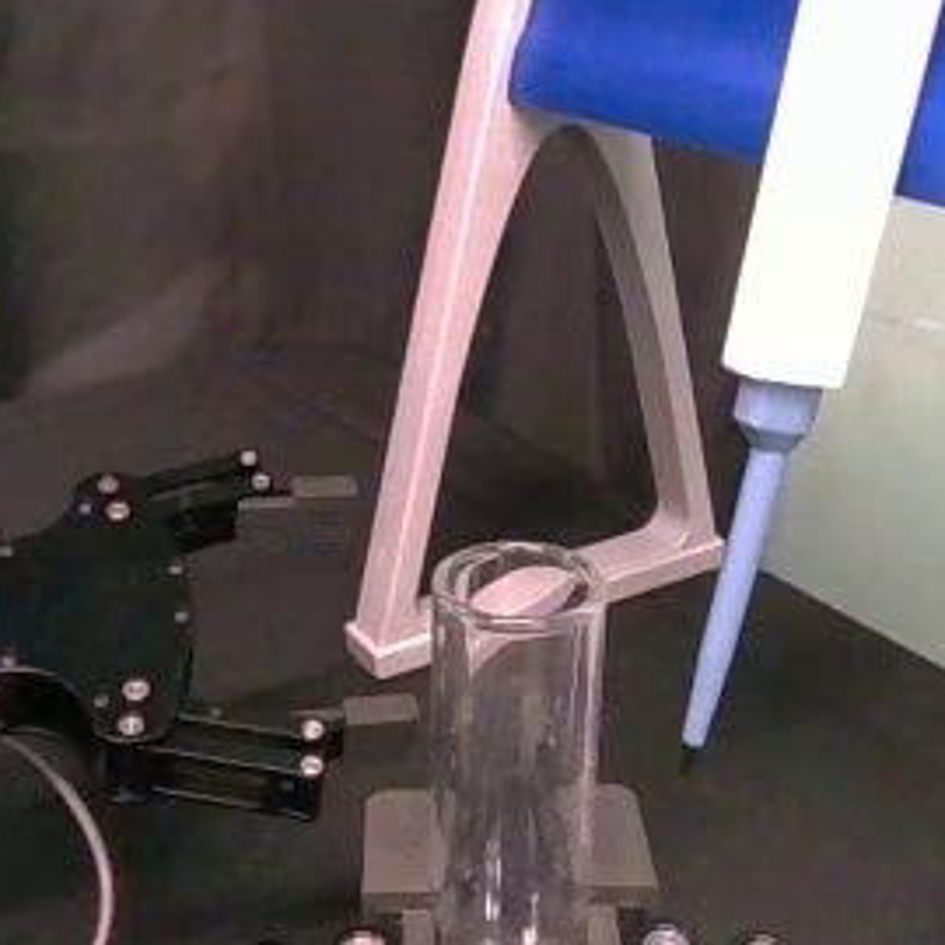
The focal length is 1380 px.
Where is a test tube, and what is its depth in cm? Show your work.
Position in the image: (512, 600)
Edges: (439, 827), (589, 827)
Size in pixels = 589 − 439 = 150 px
Actual size ≈ 1.6 cm
Depth = focal length × actual size / size in pixels = 1380 × 1.6 / 150 = 14.7 cm
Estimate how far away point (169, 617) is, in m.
0.34
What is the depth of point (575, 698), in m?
0.14
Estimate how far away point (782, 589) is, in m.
0.55
